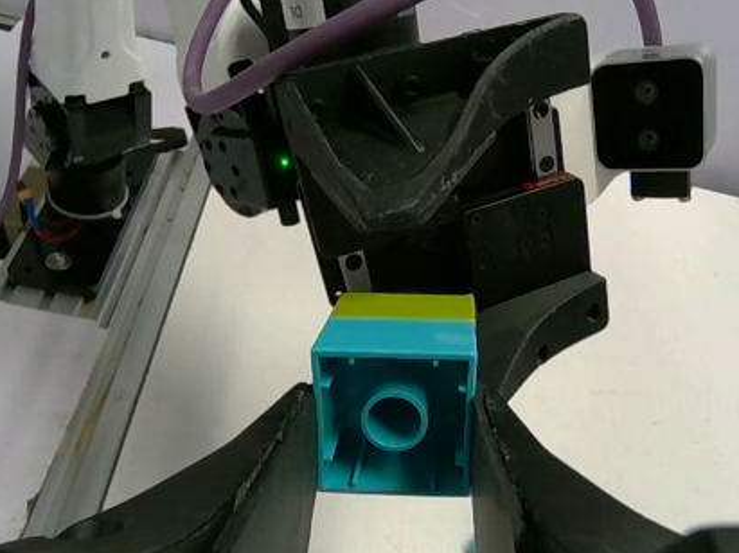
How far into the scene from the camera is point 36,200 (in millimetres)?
625

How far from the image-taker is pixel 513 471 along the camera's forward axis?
94mm

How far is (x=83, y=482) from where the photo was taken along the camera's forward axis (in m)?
0.48

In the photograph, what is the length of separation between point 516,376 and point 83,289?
46.5 cm

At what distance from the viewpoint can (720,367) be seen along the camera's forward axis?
2.252ft

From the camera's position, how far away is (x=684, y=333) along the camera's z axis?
712 millimetres

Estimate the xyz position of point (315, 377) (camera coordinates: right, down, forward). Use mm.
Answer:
(-10, 19, 133)

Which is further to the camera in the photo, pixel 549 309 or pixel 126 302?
pixel 126 302

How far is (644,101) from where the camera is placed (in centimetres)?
26.1

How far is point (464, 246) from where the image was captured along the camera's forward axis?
9.87 inches

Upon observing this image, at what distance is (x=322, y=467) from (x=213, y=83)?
255 millimetres

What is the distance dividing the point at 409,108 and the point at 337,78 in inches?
0.91

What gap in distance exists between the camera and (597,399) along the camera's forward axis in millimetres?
625

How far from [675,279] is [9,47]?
2.529ft

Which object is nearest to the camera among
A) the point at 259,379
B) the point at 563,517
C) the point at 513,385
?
the point at 563,517

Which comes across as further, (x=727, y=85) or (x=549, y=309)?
(x=727, y=85)

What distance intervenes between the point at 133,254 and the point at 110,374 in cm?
12.8

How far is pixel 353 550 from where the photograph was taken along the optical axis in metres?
0.48

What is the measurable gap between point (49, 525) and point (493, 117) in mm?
408

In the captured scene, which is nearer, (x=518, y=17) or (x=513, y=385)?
(x=513, y=385)

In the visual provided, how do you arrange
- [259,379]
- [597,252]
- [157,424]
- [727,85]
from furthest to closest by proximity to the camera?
[727,85]
[597,252]
[259,379]
[157,424]

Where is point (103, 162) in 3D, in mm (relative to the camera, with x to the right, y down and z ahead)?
(-214, -91, 592)

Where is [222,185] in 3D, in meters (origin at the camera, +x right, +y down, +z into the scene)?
(-0.075, -0.046, 0.375)
